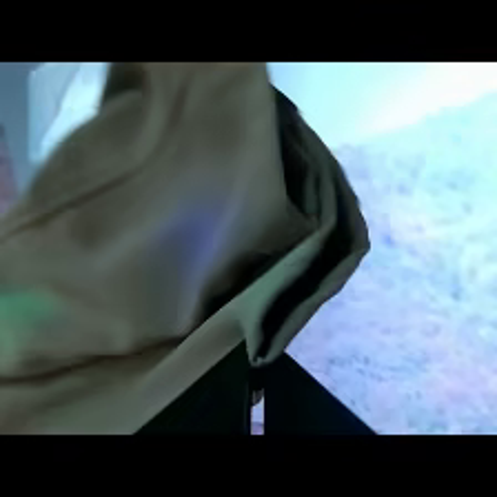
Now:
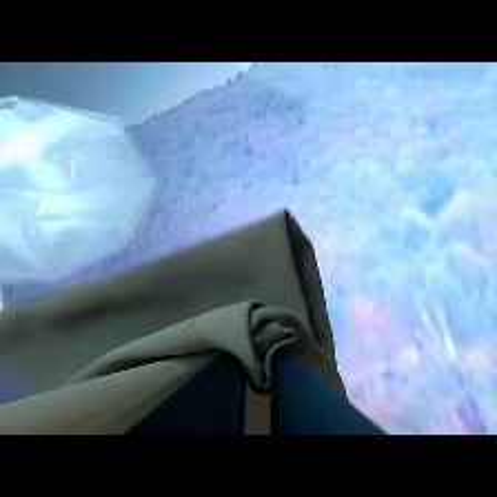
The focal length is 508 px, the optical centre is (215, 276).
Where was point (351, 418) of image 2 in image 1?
on the gripper
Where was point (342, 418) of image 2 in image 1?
on the gripper
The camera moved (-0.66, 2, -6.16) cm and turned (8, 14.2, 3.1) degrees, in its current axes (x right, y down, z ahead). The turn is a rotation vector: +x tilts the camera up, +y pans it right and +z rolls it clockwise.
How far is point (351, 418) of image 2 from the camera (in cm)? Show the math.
Match in image 1: it moves with the camera, so can't triangulate
Estimated depth ≈ 11.0 cm
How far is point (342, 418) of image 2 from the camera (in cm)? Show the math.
Match in image 1: it moves with the camera, so can't triangulate
Estimated depth ≈ 11.0 cm
